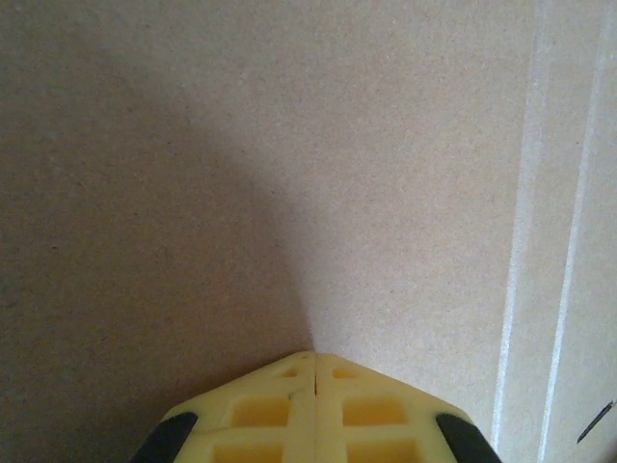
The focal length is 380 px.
Q1. Work out how far pixel (237, 149) is from pixel (510, 115). Answer in centimetres. Tell me briefly.
A1. About 10.0 centimeters, straight-line.

Q2. what is distance between pixel (459, 222) and pixel (574, 232)
Answer in centimetres. Tell me briefly.
A2. 9.4 centimeters or so.

Q3. Distance of pixel (304, 367) from camera < 11 centimeters? Answer yes or no.
A3. yes

Q4. How much more remote from the camera is pixel (459, 222) than pixel (237, 149), in centimetres? Tell me briefly.
A4. Around 4.7 centimeters, I think.

Q5. Can you tell how far pixel (574, 232) is from the camera, in centimetres? Tell me briefly.
A5. Its depth is about 17.7 centimeters.

Q6. Could you estimate how far pixel (401, 401) is from the camera, in centimetres? Tell me briefly.
A6. It's roughly 6.9 centimeters from the lens.

